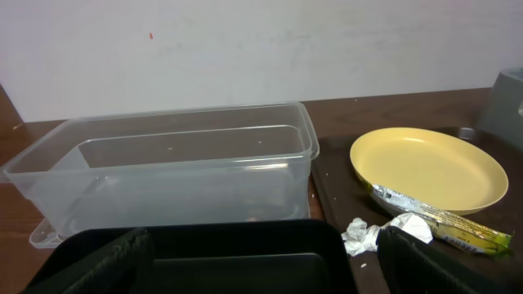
What depth would a depth sensor at the camera report for the round yellow plate located at (417, 160)? Measure in centimetres. No need to be exact. Answer: 38
Along the gripper's pointing direction, how far is the fingertip plane from the black tray located at (282, 256)? Measure in centimetres. No need to be exact. Answer: 12
Does reaching the round yellow plate located at (417, 160) mean moving the hand left or right? Answer: right
